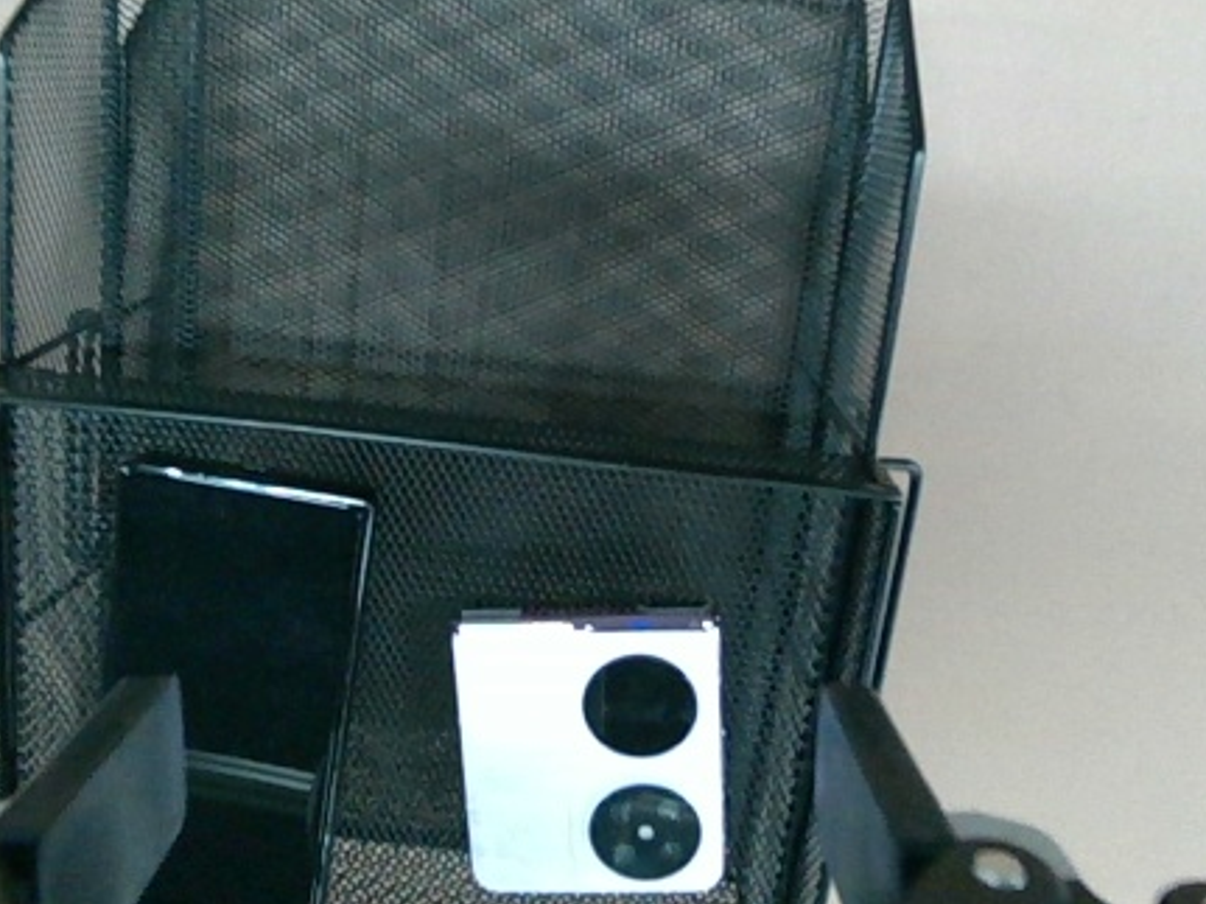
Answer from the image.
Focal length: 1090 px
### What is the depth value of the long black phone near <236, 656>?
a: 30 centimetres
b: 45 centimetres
a

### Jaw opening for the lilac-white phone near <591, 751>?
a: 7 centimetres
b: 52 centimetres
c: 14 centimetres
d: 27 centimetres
a

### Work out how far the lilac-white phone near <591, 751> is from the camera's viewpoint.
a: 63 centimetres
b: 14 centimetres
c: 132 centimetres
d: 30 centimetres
d

